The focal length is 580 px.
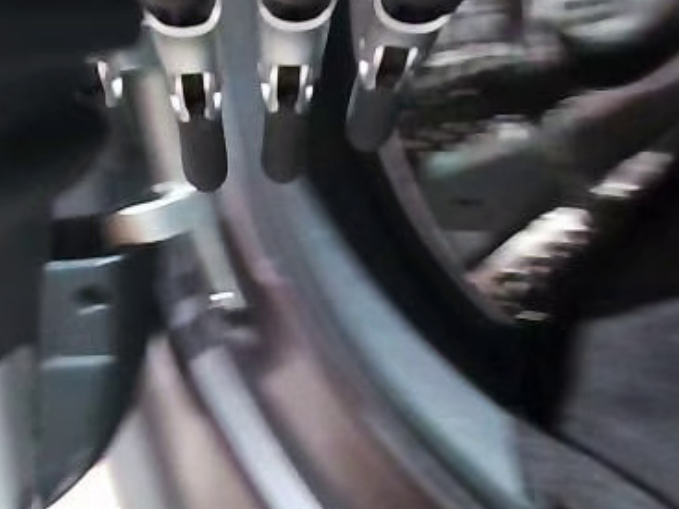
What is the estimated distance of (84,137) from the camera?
0.228 feet

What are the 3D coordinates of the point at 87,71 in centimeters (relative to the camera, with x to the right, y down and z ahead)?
(-2.9, -2.2, 6.6)

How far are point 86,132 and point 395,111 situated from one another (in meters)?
0.082

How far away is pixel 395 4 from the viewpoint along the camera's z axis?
10.7 cm

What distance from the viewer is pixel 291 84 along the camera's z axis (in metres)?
0.130

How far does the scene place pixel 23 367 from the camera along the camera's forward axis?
8.8 centimetres

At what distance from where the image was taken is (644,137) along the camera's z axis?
0.216 m

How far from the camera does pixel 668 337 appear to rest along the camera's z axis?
185mm

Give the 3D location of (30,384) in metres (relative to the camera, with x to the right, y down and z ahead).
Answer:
(-0.057, 0.024, 0.098)

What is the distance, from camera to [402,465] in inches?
7.44

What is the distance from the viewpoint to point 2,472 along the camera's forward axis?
101mm

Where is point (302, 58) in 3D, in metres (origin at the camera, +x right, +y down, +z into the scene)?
(-0.008, -0.040, 0.123)

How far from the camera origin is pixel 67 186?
0.070m
